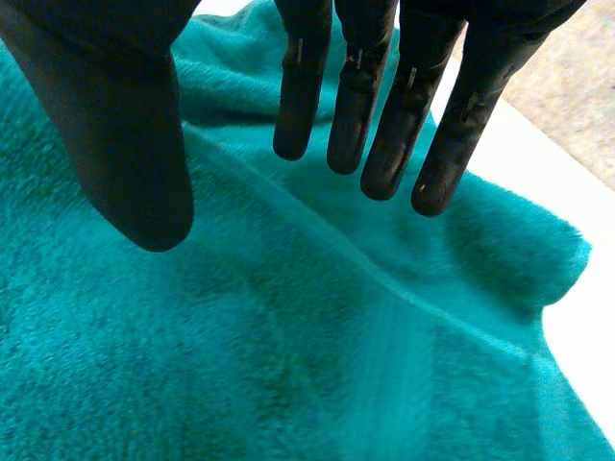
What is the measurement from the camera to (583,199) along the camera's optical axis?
452 millimetres

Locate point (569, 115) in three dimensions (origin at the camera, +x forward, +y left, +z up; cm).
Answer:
(56.2, -39.8, 16.8)

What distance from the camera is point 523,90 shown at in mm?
626

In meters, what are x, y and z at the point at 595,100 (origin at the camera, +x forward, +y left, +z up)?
(0.533, -0.414, 0.181)

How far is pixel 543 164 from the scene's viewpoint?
484 millimetres

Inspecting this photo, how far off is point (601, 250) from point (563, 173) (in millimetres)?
156

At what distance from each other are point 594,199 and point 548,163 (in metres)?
0.07

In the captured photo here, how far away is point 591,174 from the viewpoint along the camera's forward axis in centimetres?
53.0

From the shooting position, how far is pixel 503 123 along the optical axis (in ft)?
1.79

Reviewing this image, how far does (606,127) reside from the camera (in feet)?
1.70

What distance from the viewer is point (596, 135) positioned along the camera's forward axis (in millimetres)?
530

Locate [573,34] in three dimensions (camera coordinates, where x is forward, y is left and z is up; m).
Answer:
(0.562, -0.403, 0.290)

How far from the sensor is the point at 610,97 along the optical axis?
51.7cm

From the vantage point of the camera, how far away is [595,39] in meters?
0.54
